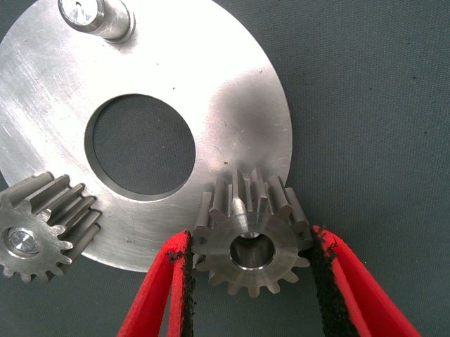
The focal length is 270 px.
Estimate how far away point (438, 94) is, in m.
0.12
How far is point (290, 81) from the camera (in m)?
0.12
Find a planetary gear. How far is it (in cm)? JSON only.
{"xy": [249, 242], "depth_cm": 10.0}
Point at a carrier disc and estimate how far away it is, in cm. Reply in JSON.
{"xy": [232, 92], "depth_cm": 11.2}
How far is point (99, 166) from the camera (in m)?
0.13
